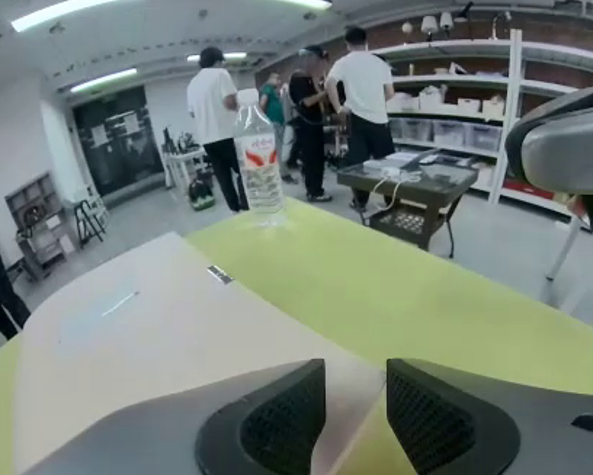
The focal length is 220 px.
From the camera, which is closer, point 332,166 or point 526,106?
point 526,106

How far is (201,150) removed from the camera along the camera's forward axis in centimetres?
316.7

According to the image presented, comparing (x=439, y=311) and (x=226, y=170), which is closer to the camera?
(x=439, y=311)

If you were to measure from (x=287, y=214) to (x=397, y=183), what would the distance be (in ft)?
2.272

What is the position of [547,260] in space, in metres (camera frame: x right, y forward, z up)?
(1.944, 1.017, -0.152)

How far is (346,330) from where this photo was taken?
20.0 centimetres

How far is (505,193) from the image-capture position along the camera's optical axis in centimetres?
188.4

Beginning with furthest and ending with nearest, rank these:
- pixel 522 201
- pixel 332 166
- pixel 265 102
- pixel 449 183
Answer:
pixel 332 166
pixel 265 102
pixel 522 201
pixel 449 183

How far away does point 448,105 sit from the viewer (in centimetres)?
202.4

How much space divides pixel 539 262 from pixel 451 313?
6.207ft

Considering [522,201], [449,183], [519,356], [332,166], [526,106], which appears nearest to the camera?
[519,356]

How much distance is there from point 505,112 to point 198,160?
499.7 centimetres

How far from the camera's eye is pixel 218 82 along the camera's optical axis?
1.795 meters

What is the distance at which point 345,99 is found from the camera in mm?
1798

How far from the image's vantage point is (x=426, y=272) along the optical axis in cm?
24.1

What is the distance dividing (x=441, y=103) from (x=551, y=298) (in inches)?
98.50

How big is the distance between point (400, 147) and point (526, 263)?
7.771 feet

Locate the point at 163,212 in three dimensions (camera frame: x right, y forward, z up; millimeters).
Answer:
(-2121, 3412, 403)

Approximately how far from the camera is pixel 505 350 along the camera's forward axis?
128mm

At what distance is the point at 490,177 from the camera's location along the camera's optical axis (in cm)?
191.4

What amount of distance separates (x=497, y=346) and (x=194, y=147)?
4.113 meters

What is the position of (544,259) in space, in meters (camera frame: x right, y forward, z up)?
(1.933, 1.040, -0.142)

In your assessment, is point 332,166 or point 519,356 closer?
point 519,356
